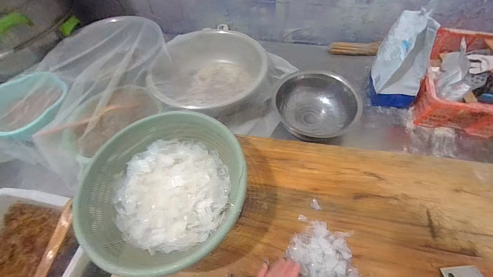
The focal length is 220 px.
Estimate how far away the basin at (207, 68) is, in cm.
74.3
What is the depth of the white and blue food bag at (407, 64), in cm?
67.8
